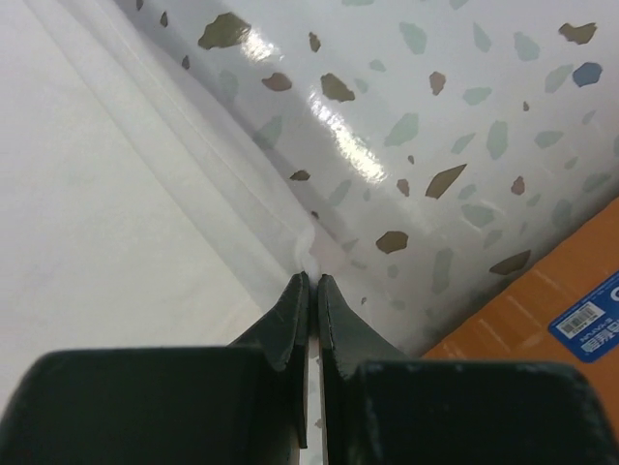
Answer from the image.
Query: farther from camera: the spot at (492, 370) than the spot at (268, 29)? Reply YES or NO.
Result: NO
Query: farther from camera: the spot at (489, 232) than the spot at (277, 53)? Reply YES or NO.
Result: YES
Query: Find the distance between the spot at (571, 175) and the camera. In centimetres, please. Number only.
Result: 22.0
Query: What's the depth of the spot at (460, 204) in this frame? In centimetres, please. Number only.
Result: 22.1
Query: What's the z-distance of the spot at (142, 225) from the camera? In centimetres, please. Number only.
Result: 20.7
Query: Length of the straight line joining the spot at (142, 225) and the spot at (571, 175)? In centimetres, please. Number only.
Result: 24.6
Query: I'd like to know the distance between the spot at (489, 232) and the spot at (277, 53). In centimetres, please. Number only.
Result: 15.7
